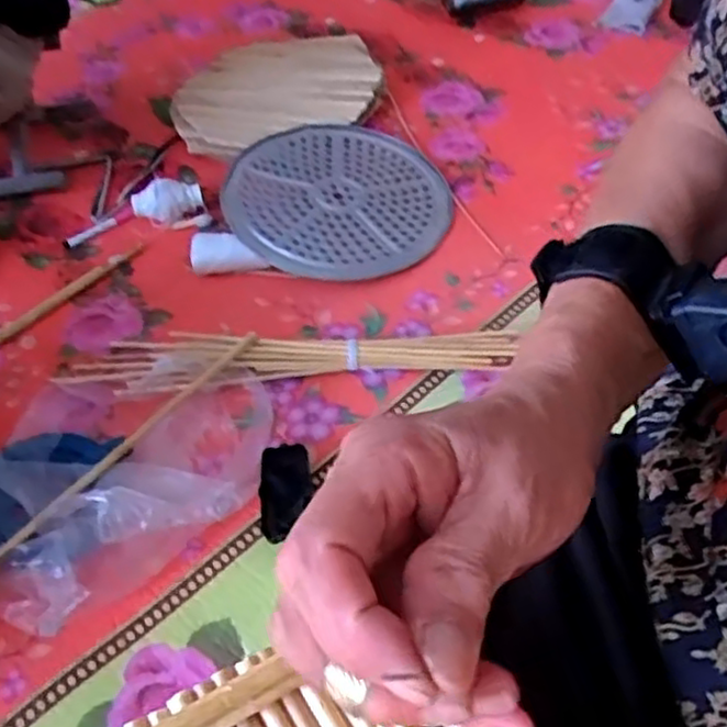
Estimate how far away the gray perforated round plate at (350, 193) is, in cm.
112.9
